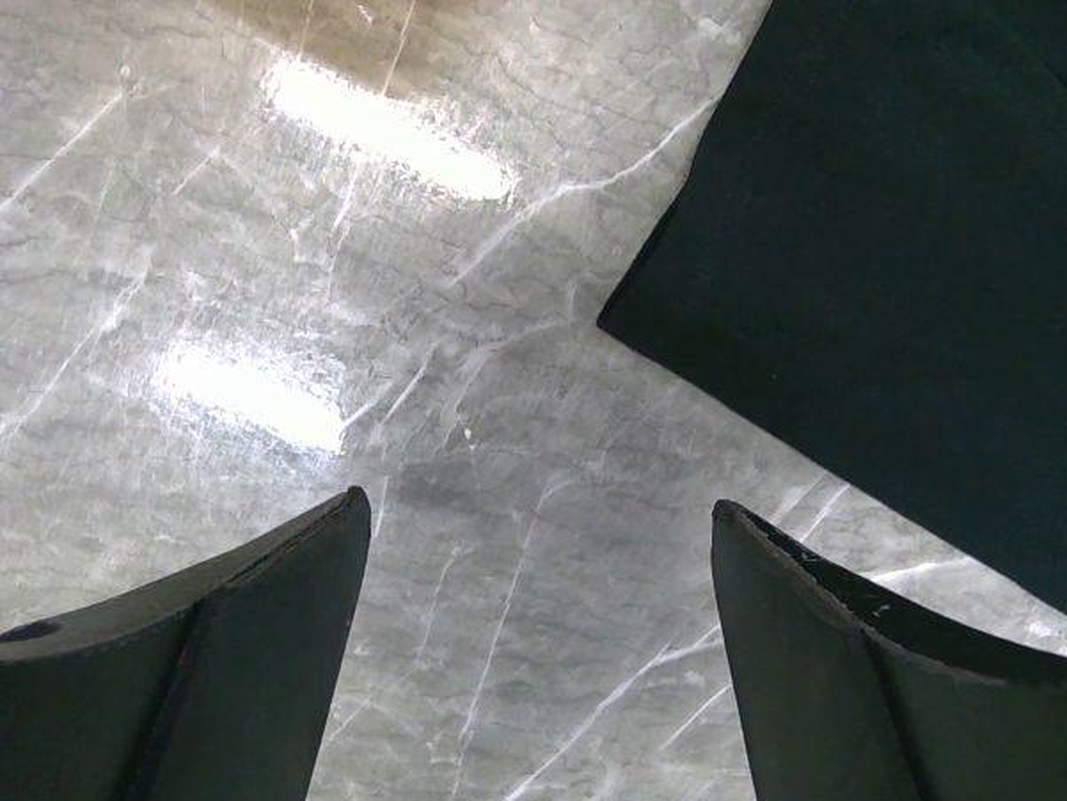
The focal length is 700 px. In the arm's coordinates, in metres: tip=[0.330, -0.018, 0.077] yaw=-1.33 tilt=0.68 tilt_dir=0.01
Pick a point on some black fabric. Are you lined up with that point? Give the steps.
Black fabric: at (890, 261)
Going straight down, the gripper lands at: (507, 442)
Offset right in the image ≈ 0.117 m
Offset up in the image ≈ 0.056 m
Image right, in the arm's axes = (cos(yaw), sin(yaw)) = (cos(-1.33), sin(-1.33)) = (0.238, -0.971)
Image up, in the arm's axes = (-sin(yaw), cos(yaw)) = (0.971, 0.238)
Move = offset right × image right + offset up × image up = 0.117 × (0.238, -0.971) + 0.056 × (0.971, 0.238) = (0.082, -0.100) m
Goal = tip + move = (0.330, -0.018) + (0.082, -0.100) = (0.412, -0.118) m
Distance to move = √(0.082² + (-0.100)²) = 0.129 m
Lined up (within 0.02 m)? 0.129 ≥ 0.02, so no
